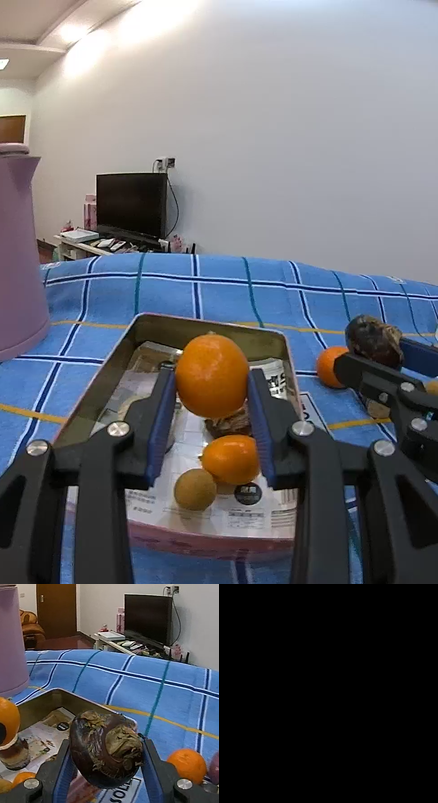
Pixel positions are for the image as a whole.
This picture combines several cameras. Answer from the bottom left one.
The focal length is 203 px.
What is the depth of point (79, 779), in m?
0.159
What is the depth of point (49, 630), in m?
4.146
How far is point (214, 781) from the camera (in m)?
0.179
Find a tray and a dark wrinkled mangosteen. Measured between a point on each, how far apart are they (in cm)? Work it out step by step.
Tray: at (71, 696), depth: about 29.4 cm
Dark wrinkled mangosteen: at (105, 751), depth: about 9.5 cm
Offset in the image plane: about 5.5 cm
Depth offset = 29.4 - 9.5 = 19.9 cm
Total distance = sqrt(offset in the image plane^2 + depth offset^2) = sqrt(5.5^2 + 19.9^2) = 20.6 cm
